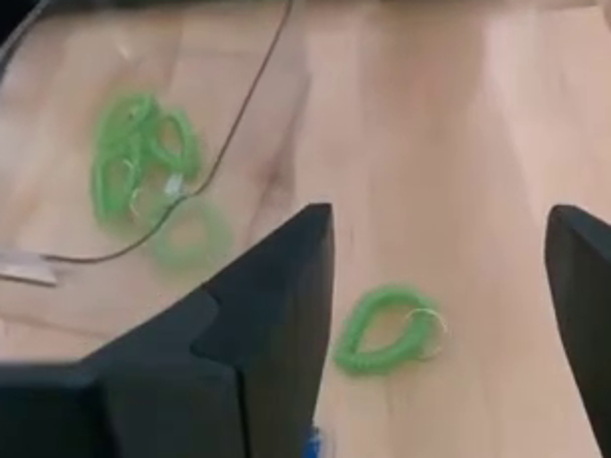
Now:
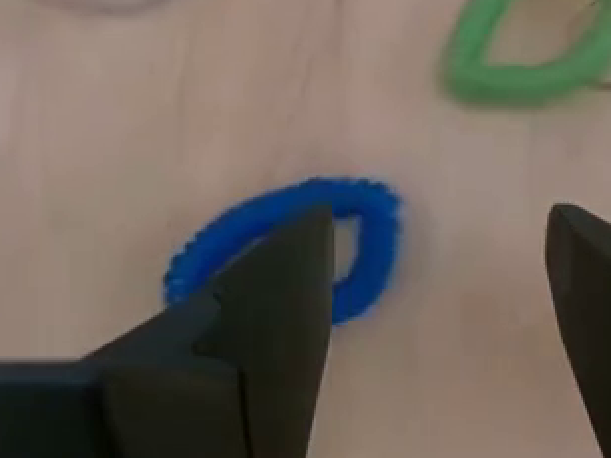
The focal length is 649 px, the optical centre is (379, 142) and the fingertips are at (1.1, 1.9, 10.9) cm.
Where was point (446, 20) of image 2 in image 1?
[339, 332]
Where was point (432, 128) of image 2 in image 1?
[335, 391]
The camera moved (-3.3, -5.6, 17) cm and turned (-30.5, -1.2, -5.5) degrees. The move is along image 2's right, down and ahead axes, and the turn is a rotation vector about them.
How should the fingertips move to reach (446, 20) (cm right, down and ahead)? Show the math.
In image 1: (339, 332)
Lens distortion: small
With the camera's turn undone = (339, 332) rotated by (30.5, 1.2, 5.5) degrees = (352, -26)
Parallax in x = 352 - 446 = -94 px
Pixels from centre = 352 - 379 = -27 px
Depth = (focal length * move right - pixels from centre * move ahead) / parallax = (649 * (-3.3) - (-27) * 17) / (-94) = (-2141.7 - (-459)) / (-94) = -1682.7 / (-94) = 17.9 cm
Right of the camera = (x - centre x) * depth / focal length = (446 - 379) * 17.9 / 649 = 1.8 cm
Down from the camera = (y - centre y) * depth / focal length = (20 - 142) * 17.9 / 649 = -3.4 cm
From the fingertips = (right, down, depth) - fingertips = (1.8, -3.4, 17.9) - (1.1, 1.9, 10.9) = (0.7, -5.3, 7.0) cm
Between the fingers? no
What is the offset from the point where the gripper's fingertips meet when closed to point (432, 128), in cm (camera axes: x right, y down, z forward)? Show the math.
In image 1: (335, 391)
Lens distortion: small
With the camera's turn undone = (335, 391) rotated by (30.5, 1.2, 5.5) degrees = (345, 29)
Parallax in y = 29 - 128 = -99 px
Pixels from centre = 29 - 142 = -113 px
Depth = (focal length * move down - pixels from centre * move ahead) / parallax = (649 * (-5.6) - (-113) * 17) / (-99) = (-3634.4 - (-1921)) / (-99) = -1713.4 / (-99) = 17.3 cm
Right of the camera = (x - centre x) * depth / focal length = (432 - 379) * 17.3 / 649 = 1.4 cm
Down from the camera = (y - centre y) * depth / focal length = (128 - 142) * 17.3 / 649 = -0.4 cm
From the fingertips = (right, down, depth) - fingertips = (1.4, -0.4, 17.3) - (1.1, 1.9, 10.9) = (0.3, -2.3, 6.4) cm
Between the fingers? no
